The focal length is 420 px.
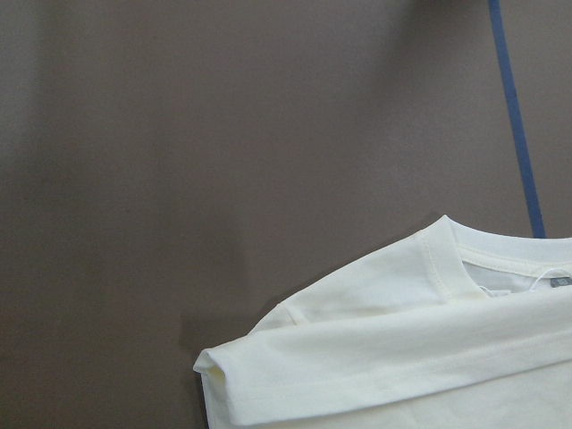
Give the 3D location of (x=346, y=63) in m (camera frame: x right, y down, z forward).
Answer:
(0.047, -0.119, 0.323)

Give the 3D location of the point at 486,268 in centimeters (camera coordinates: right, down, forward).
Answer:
(14.1, 3.6, 29.3)

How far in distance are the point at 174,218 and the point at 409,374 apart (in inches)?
7.33

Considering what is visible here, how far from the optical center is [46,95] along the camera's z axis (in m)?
0.294

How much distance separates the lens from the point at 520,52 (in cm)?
34.2

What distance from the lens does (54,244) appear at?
0.888 feet

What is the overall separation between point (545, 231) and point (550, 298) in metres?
0.050

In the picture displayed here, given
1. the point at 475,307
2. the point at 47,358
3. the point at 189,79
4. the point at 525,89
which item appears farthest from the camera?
the point at 525,89

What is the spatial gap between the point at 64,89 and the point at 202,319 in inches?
7.49

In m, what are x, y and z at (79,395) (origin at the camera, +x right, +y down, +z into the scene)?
(-0.126, 0.108, 0.251)

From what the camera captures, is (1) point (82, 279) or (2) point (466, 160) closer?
(1) point (82, 279)

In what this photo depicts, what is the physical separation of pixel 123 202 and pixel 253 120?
0.354 feet

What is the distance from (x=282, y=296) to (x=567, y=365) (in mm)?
198

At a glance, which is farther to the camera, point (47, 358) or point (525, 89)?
point (525, 89)

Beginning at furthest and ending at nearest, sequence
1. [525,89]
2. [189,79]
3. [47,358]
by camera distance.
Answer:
[525,89], [189,79], [47,358]

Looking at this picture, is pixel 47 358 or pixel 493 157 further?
pixel 493 157

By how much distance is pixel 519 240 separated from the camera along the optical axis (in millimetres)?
300

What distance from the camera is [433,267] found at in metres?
0.289

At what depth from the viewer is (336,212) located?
294 mm

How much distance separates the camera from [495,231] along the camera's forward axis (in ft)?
0.993

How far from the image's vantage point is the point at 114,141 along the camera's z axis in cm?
29.1

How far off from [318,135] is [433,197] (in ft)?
0.314

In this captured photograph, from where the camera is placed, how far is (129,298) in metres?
0.267
